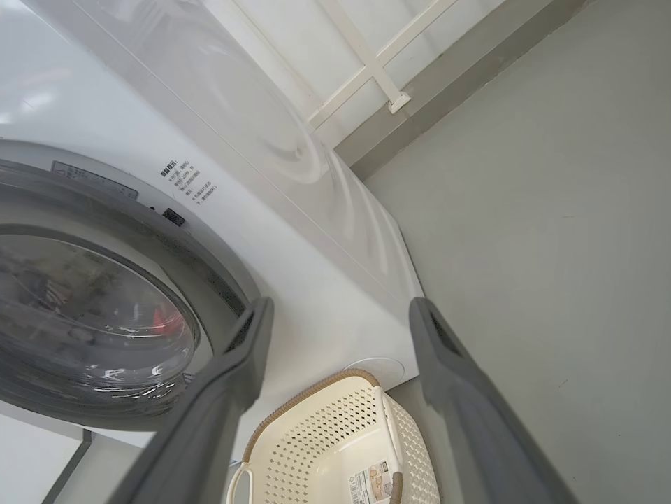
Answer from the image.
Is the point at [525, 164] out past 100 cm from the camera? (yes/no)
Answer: no
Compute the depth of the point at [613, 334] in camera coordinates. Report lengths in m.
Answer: about 0.432 m
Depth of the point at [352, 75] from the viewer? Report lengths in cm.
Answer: about 110.2 cm
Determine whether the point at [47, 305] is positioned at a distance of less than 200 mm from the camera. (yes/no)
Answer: no
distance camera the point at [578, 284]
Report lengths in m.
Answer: about 0.500 m
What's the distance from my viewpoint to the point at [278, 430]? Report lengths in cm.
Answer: about 59.2 cm
